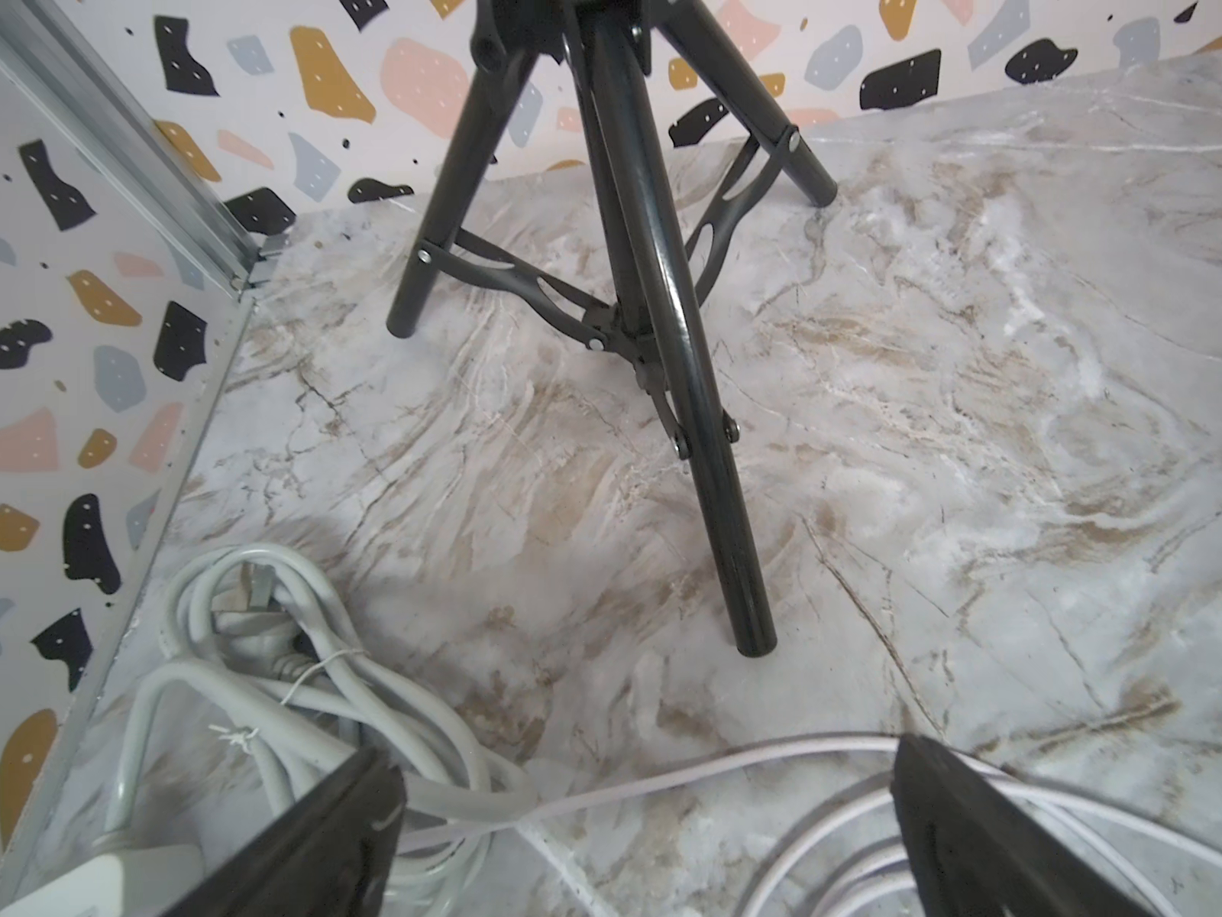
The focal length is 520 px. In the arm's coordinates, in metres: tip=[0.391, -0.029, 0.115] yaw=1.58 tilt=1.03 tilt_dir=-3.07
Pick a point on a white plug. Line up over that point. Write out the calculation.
White plug: at (129, 883)
Going straight down, the gripper lands at: (679, 794)
Offset right in the image ~ -0.171 m
Offset up in the image ~ -0.022 m
Image right, in the arm's axes = (cos(yaw), sin(yaw)) = (cos(1.58), sin(1.58)) = (-0.009, 1.000)
Image up, in the arm's axes = (-sin(yaw), cos(yaw)) = (-1.000, -0.009)
Move = offset right * image right + offset up * image up = -0.171 * (-0.009, 1.000) + (-0.022) * (-1.000, -0.009) = (0.024, -0.171) m
Target = tip + move = (0.391, -0.029) + (0.024, -0.171) = (0.415, -0.200) m
Length of the move = sqrt(0.024**2 + (-0.171)**2) = 0.173 m
Lined up already (within 0.02 m)? 0.173 >= 0.02, so no
